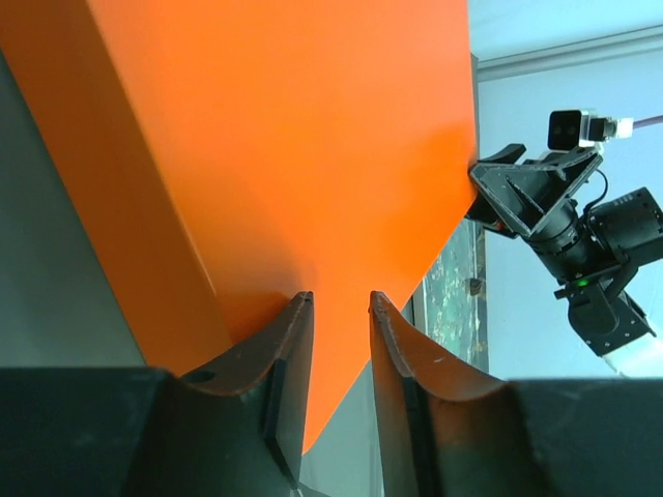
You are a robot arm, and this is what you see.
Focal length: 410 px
Checking: how far is point 551,229 from my camera right now, in centimetres? Just the number.

40.5

Checking: how far is point 579,34 from my camera right now, in centimetres? Just the number.

61.1

Checking: how far is point 224,297 from my camera right now, in centimetres? Just the number.

12.0

Checking: how far is point 278,122 from my camera right now, in centimetres? Just the number.

13.8

Checking: how far is point 301,233 from my camera right now, in centimetres? Just the number.

15.1

Checking: how far is point 264,242 from my camera right now, in centimetres? Just the number.

13.4

